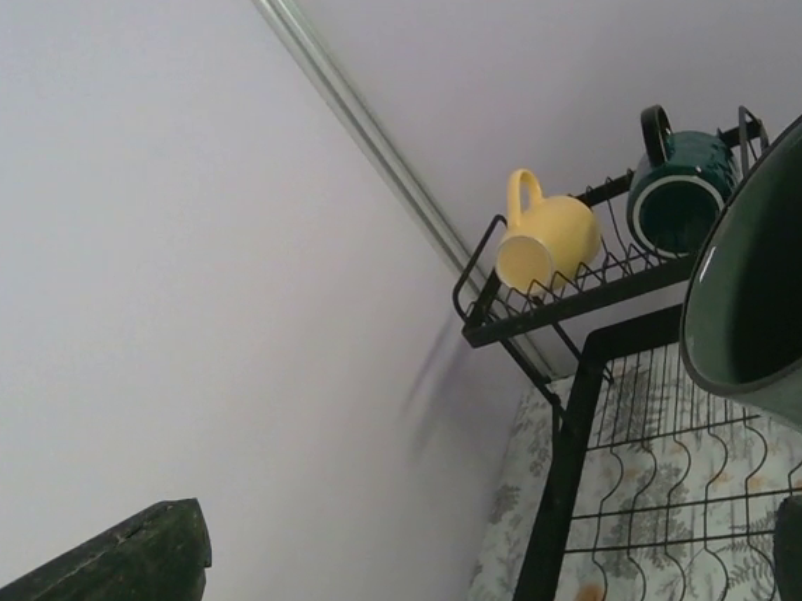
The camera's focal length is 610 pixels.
Would it be wrong to deny that the dark teal cup seen at (684, 175) is to the right of the yellow cup seen at (553, 231), from the camera's perspective?

yes

If a person has spotted the yellow cup seen at (553, 231), is looking rightward in the picture the right advice for finding the dark teal cup seen at (684, 175)?

yes

